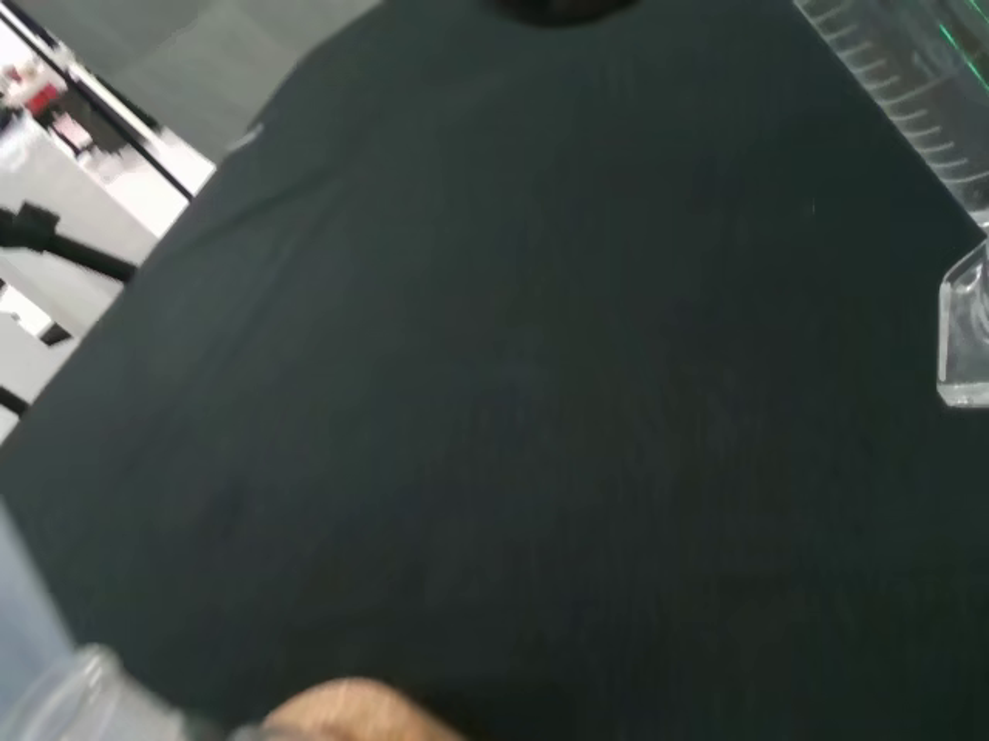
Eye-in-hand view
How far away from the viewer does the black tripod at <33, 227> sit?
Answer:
About 760 mm.
